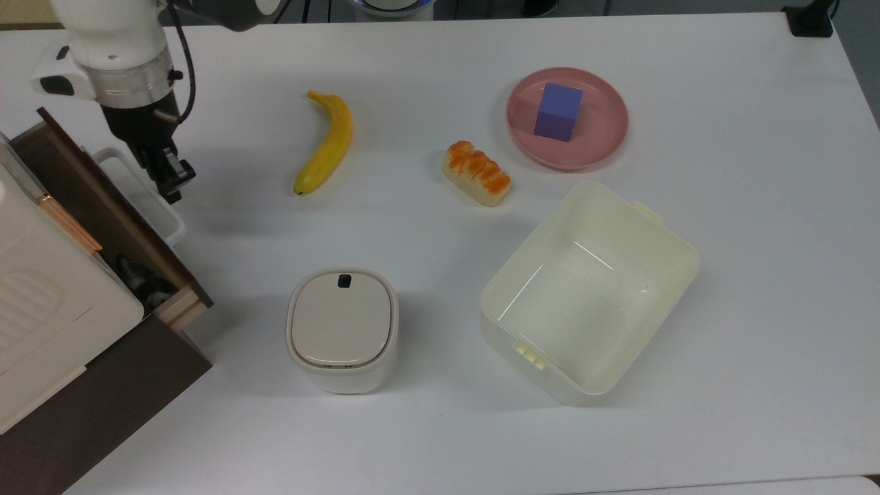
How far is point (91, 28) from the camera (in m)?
0.54
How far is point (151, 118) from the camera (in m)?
0.64
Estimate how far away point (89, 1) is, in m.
0.52
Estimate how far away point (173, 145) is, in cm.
68.1
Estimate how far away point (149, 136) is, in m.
0.65
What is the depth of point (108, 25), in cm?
53.9
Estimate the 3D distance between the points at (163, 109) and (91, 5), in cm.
13.6
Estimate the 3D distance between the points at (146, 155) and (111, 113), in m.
0.07
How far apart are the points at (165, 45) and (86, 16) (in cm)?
8.4
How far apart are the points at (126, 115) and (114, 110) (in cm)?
1.3
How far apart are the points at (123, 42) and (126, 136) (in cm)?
12.0
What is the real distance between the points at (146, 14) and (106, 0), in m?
0.04
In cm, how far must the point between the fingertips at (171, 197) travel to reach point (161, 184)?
4.7
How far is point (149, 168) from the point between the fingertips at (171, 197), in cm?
7.5
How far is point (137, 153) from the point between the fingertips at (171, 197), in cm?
8.3
